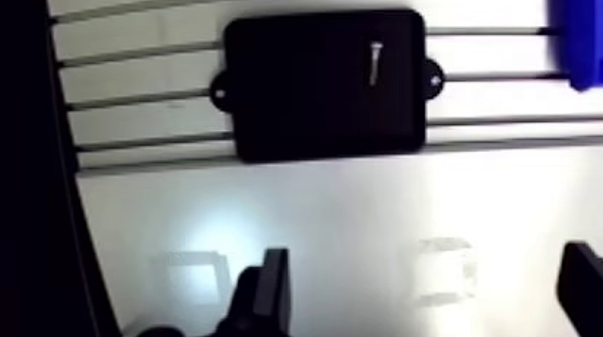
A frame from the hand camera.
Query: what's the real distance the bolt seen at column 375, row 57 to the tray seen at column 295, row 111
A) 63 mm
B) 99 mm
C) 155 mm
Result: B) 99 mm
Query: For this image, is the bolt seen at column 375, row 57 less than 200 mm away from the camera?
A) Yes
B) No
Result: B) No
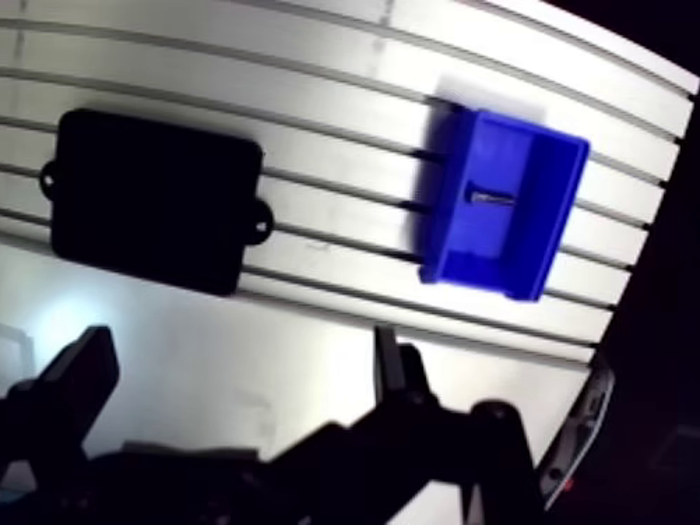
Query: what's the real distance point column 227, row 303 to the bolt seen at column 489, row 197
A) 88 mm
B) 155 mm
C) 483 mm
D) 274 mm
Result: D) 274 mm
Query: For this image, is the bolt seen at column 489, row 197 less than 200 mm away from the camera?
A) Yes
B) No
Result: B) No
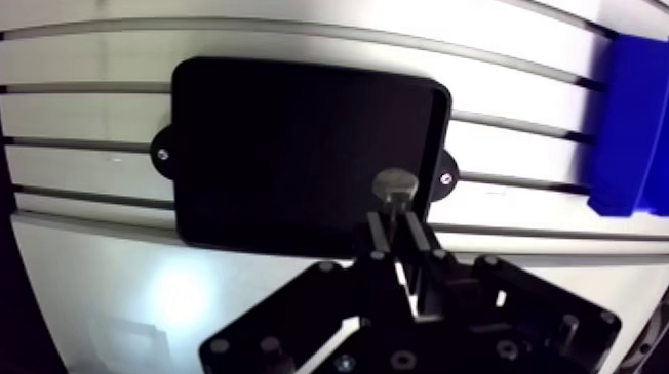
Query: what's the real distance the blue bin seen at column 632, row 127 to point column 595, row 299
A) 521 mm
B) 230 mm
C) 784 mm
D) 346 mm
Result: B) 230 mm
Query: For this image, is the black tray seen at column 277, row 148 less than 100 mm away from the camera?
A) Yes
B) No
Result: B) No
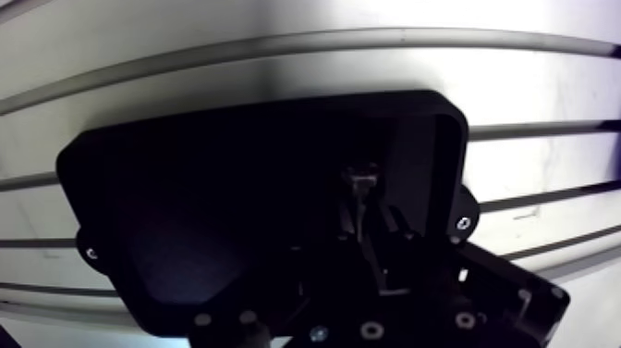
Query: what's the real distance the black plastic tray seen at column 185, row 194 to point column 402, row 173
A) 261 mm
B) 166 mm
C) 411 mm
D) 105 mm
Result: D) 105 mm
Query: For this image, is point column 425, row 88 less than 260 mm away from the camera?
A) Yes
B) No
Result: A) Yes
